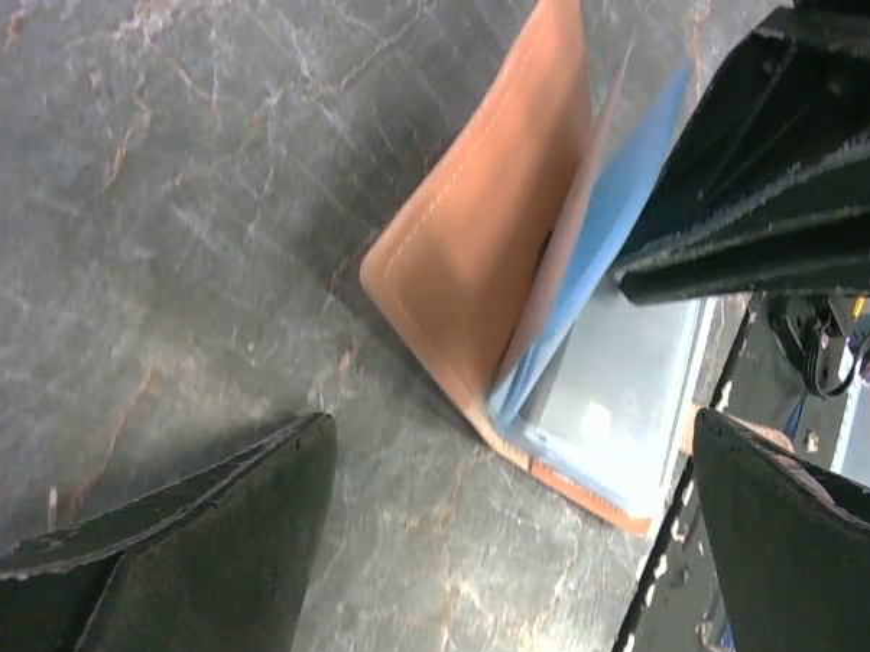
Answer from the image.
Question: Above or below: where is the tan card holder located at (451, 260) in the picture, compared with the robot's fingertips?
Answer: The tan card holder located at (451, 260) appears above the robot's fingertips in the picture.

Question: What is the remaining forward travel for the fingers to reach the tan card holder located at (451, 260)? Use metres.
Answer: 0.023 metres or so.

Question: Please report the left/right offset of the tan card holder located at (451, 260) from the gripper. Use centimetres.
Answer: That's 1.3 centimetres left.

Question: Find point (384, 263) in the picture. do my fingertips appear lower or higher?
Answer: The fingertips are lower in the picture.

